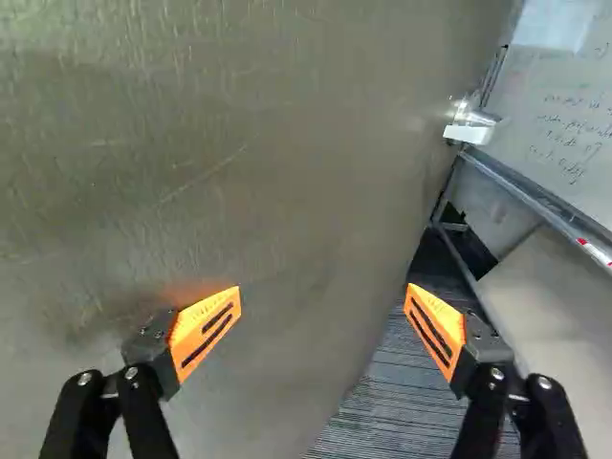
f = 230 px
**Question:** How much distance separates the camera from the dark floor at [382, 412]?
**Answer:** The dark floor at [382, 412] appears at a camera distance of 874 mm.

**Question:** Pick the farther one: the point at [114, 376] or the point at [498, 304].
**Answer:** Depth comparison of the point at [114, 376] and the point at [498, 304]: the farther is the point at [498, 304].

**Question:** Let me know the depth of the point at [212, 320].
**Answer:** The z-distance from the camera to the point at [212, 320] is 153 mm.

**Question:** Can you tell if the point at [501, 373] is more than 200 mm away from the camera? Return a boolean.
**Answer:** False

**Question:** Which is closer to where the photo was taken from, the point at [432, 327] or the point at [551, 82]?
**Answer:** For the point at [432, 327] versus the point at [551, 82], closer to the camera is the point at [432, 327].

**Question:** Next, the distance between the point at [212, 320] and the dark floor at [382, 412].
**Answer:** The real-world distance between the point at [212, 320] and the dark floor at [382, 412] is approximately 1007 mm.

